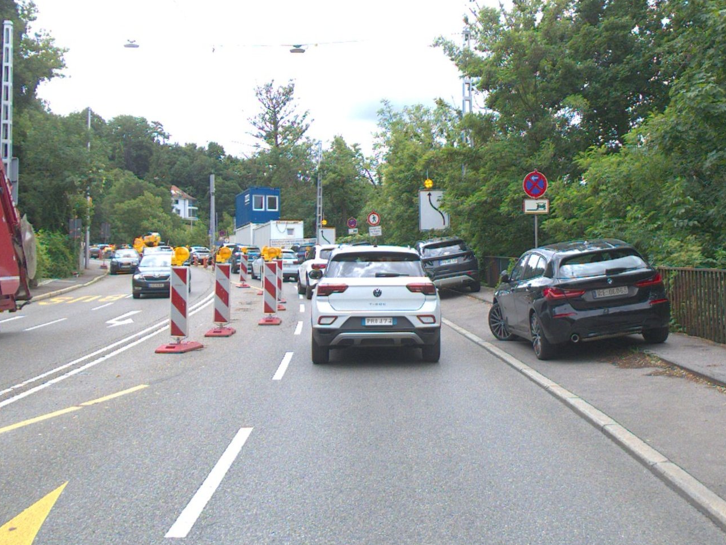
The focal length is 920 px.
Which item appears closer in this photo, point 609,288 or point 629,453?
point 629,453

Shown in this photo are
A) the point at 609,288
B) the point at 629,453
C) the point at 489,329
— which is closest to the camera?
the point at 629,453

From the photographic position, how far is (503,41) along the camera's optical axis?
91.5ft

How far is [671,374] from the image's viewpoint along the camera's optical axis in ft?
33.0

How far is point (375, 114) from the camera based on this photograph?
169ft

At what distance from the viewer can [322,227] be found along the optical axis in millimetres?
70862

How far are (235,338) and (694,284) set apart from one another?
799cm

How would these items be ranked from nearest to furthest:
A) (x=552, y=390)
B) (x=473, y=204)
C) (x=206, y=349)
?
(x=552, y=390), (x=206, y=349), (x=473, y=204)

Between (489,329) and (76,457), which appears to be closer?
(76,457)

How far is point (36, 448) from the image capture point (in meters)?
7.42

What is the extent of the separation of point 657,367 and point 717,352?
34.9 inches

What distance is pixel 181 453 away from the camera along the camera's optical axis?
284 inches

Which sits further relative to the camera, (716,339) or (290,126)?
(290,126)

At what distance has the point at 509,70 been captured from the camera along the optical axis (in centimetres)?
2910

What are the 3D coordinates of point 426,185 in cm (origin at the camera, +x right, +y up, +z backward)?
(301, 390, -4313)

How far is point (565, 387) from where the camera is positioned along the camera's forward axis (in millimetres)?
9589

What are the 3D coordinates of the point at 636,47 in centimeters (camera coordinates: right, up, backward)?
(845, 661, -2769)

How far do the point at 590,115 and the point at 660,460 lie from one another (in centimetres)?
2492

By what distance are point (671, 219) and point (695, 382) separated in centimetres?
889

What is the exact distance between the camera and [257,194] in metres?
75.1

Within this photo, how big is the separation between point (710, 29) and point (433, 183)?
27673 millimetres

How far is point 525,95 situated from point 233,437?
2466 cm

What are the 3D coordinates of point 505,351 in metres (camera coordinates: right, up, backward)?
(2.08, -1.10, -13.36)
